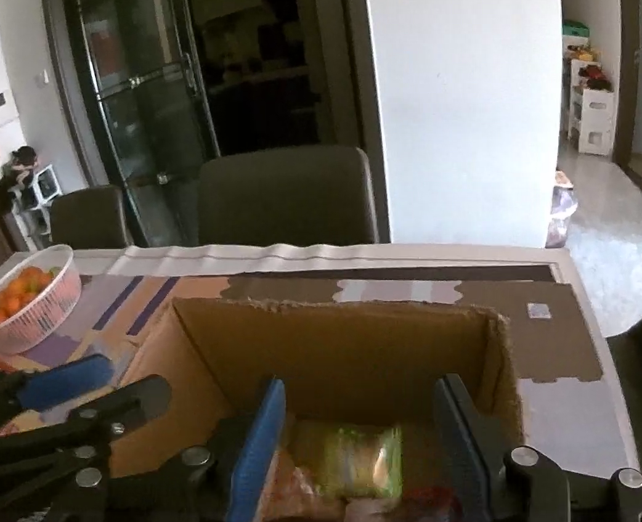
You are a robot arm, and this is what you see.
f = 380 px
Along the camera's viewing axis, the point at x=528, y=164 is 110 cm out.
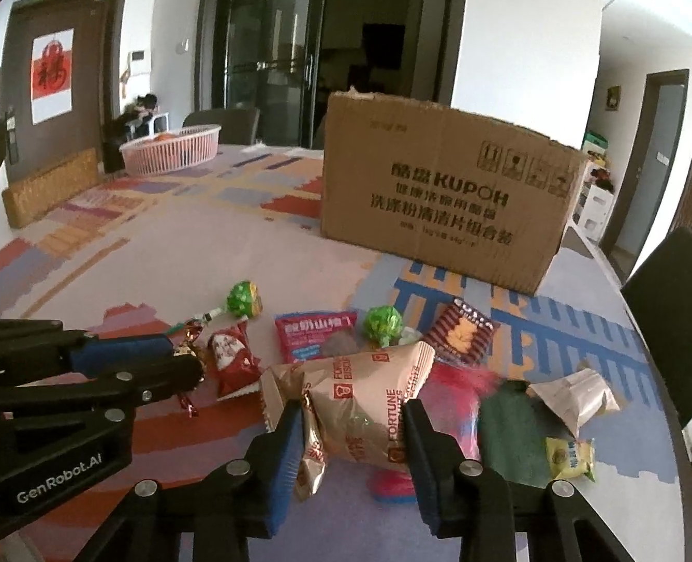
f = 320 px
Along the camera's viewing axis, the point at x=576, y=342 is 22 cm out.
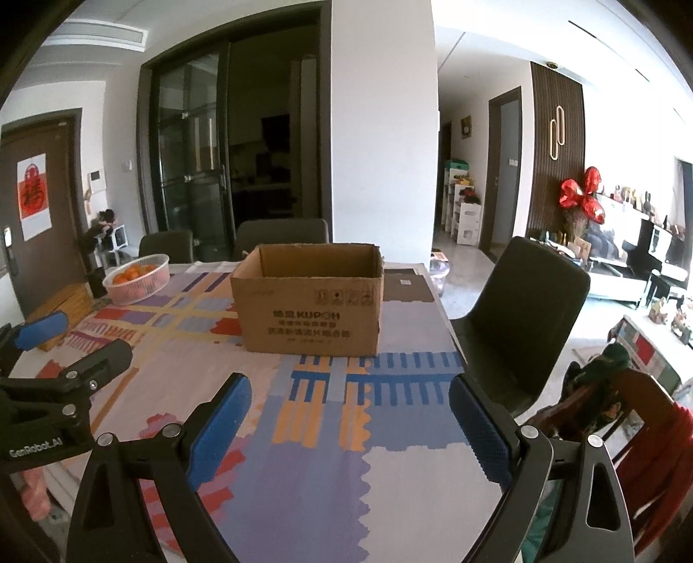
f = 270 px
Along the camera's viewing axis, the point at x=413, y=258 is 158 cm out.
